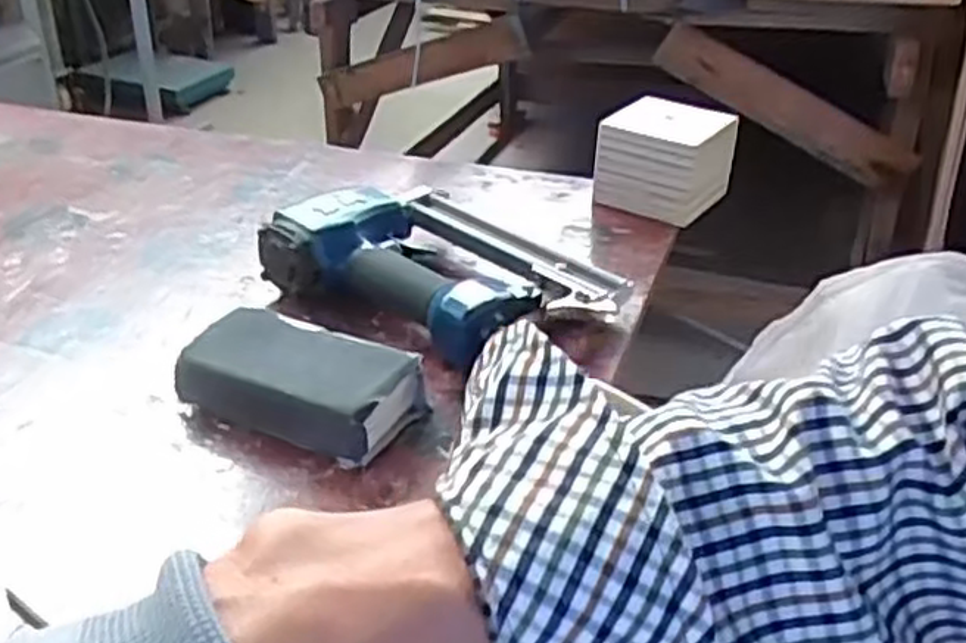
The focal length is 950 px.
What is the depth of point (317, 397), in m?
0.561
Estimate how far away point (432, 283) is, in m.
0.655
